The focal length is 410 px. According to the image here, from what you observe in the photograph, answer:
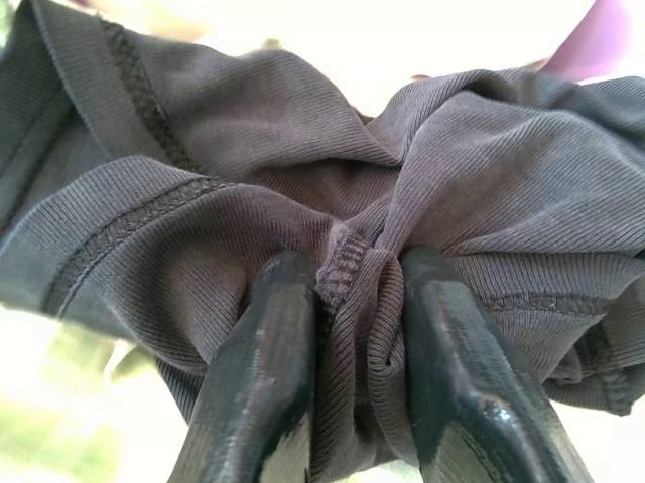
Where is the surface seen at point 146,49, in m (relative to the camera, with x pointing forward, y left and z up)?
(0.105, 0.045, 0.048)

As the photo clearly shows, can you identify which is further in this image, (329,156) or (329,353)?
(329,156)

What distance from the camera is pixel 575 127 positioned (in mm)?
107

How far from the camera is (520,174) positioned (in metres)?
0.102

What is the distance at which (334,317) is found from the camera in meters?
0.071

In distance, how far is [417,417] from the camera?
0.068 m

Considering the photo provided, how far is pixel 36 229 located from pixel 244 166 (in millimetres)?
48

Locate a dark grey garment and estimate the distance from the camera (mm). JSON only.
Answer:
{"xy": [301, 151], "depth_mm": 108}

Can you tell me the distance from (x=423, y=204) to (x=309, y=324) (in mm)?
42

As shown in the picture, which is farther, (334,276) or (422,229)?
(422,229)

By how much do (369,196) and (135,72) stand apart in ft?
0.220

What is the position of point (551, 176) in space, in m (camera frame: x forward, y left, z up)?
(0.101, -0.057, 0.015)

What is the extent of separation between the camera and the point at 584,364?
112mm

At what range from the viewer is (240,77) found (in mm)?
111

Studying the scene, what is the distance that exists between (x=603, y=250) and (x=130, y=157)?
107 mm

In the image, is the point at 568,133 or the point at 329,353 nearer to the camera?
the point at 329,353

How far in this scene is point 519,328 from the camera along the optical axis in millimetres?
92

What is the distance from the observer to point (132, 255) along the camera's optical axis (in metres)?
0.082
